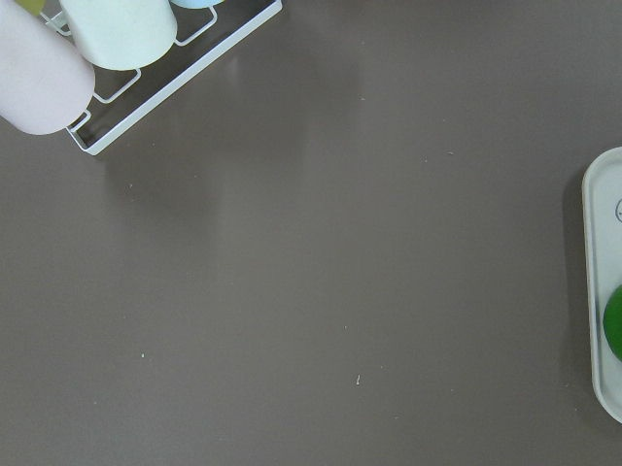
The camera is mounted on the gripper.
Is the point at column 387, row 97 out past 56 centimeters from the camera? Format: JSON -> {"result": false}
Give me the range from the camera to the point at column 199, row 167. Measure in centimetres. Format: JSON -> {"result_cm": 40.8}
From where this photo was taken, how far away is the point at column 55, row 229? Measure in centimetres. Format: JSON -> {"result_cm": 41.5}
